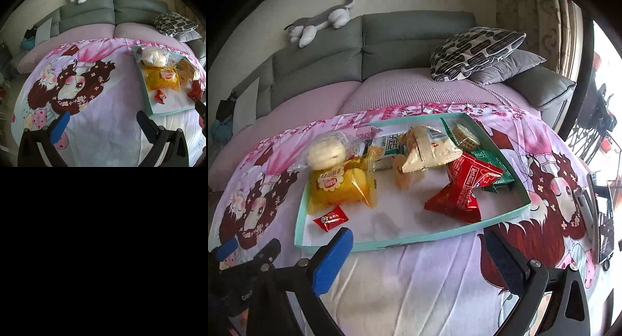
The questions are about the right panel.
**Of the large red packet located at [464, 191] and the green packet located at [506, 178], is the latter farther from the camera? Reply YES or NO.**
YES

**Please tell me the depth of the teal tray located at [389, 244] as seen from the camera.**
15.0 cm

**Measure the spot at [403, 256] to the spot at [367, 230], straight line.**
5.3 cm

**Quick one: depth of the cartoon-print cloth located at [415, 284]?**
13.9 cm

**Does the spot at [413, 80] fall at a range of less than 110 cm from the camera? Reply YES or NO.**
YES

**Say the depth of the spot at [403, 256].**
16.0 cm

